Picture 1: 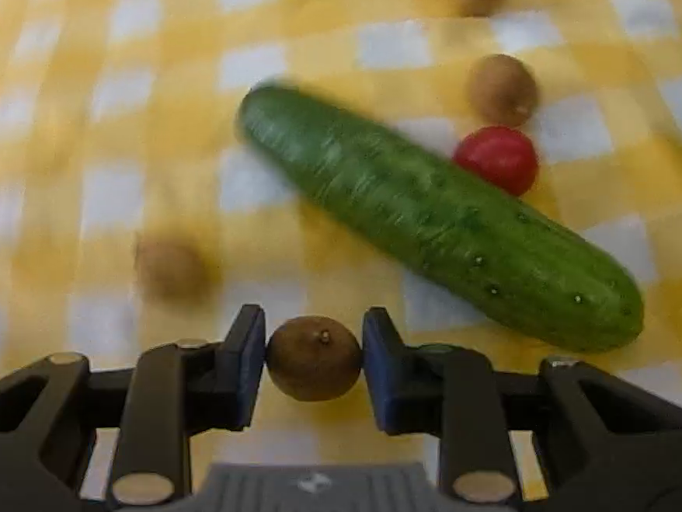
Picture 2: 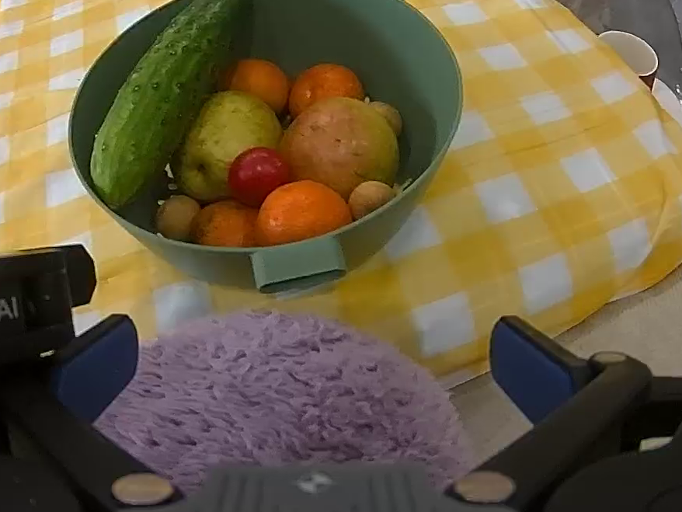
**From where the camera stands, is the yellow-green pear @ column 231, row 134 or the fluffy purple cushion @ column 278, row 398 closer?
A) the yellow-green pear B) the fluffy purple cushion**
B

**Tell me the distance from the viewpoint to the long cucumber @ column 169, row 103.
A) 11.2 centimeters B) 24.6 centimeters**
B

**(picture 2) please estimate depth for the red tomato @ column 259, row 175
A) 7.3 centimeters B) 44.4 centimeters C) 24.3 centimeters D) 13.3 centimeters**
C

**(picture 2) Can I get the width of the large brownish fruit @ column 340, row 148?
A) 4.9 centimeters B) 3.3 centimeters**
A

